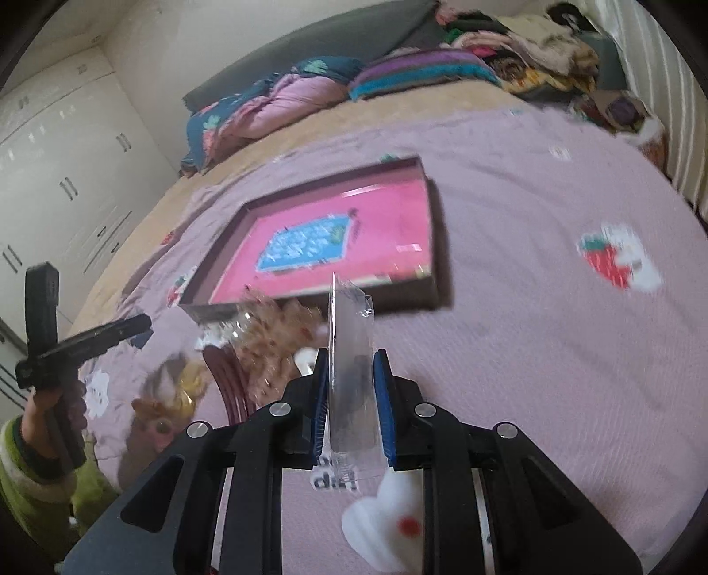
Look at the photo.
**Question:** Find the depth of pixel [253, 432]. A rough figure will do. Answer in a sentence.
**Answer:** Its depth is about 0.06 m.

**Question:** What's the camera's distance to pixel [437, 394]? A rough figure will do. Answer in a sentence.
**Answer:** It's roughly 0.17 m from the lens.

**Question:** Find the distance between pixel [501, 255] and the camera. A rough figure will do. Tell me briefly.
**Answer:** Looks like 0.22 m.

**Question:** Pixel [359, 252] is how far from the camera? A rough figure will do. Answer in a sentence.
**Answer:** I'd say 0.29 m.

